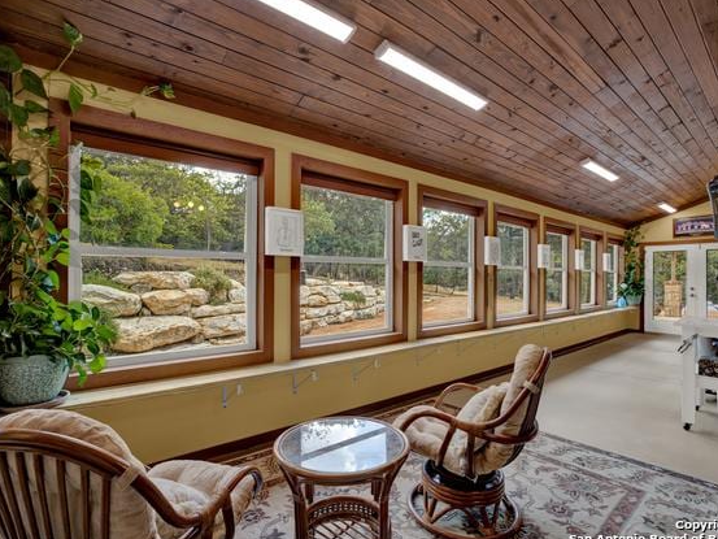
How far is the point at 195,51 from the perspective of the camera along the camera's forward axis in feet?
7.52

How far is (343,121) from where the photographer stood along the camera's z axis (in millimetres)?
3243

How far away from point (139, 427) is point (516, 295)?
17.1 feet

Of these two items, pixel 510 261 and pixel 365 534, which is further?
pixel 510 261

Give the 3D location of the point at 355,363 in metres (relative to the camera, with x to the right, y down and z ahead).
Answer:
(-0.03, 0.83, 3.42)

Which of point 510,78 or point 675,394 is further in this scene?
point 675,394

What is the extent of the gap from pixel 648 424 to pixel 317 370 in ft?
10.1

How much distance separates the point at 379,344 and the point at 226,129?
236cm

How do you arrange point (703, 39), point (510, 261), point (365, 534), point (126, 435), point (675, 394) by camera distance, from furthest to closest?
point (510, 261) > point (675, 394) > point (703, 39) > point (126, 435) > point (365, 534)

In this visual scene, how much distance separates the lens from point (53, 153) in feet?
7.11

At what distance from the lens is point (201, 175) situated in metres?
2.85

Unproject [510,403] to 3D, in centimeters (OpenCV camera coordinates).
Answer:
(74, 65, 188)

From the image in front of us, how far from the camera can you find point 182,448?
8.21 ft

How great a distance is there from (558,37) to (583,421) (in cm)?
321

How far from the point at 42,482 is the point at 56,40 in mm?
2222

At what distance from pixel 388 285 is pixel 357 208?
0.87 meters

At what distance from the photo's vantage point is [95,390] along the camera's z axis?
2.31m

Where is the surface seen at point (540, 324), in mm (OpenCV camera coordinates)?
(2752, 826, 5833)

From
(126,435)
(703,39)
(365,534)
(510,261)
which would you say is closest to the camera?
(365,534)

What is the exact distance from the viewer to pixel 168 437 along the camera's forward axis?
245cm

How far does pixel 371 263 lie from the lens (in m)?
3.93

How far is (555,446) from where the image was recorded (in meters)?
3.03

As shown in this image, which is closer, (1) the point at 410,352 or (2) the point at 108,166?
(2) the point at 108,166
